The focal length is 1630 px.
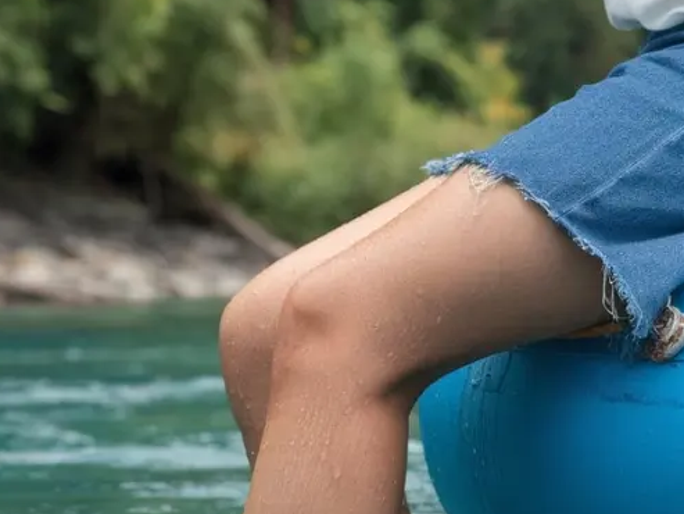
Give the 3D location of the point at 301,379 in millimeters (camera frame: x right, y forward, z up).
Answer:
(-42, 1707, -128)

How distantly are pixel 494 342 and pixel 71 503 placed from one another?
62.7 inches

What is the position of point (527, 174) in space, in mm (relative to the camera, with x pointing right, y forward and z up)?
(197, 1721, 88)

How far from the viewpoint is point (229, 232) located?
16092 mm

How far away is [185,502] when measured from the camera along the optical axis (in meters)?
3.16

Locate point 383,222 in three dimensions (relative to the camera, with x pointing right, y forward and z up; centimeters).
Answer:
(5, 201, 4)

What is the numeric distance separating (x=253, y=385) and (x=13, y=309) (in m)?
8.40

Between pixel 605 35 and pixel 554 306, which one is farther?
pixel 605 35

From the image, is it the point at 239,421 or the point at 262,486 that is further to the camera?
the point at 239,421

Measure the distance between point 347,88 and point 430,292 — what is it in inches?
693

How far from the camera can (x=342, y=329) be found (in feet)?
5.58

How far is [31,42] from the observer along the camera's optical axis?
1457cm

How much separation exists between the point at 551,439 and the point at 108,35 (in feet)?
44.3

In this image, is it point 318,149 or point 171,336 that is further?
point 318,149

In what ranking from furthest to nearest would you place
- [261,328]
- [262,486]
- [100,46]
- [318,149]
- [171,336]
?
[318,149] > [100,46] > [171,336] > [261,328] > [262,486]

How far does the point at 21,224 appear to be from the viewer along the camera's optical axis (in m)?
14.4

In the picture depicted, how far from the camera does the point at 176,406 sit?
4964 millimetres

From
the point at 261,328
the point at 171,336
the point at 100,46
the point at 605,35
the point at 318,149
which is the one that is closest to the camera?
the point at 261,328

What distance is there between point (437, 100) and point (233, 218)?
353 inches

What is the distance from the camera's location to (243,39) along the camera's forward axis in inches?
643

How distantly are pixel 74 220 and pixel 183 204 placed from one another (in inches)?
62.1

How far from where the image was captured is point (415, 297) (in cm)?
170

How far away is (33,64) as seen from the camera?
14348 mm
